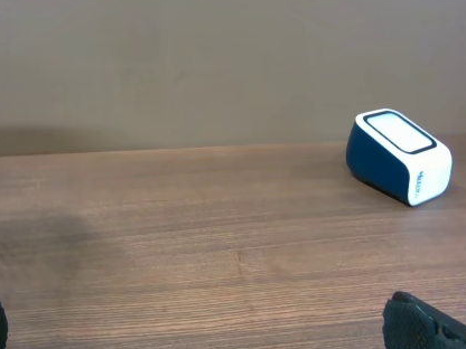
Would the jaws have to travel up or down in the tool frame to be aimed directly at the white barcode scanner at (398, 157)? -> Down
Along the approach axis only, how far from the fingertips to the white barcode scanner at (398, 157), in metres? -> 0.350 meters
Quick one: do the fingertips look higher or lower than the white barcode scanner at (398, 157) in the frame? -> Lower
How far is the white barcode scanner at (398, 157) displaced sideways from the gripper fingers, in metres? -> Right: 0.251 meters
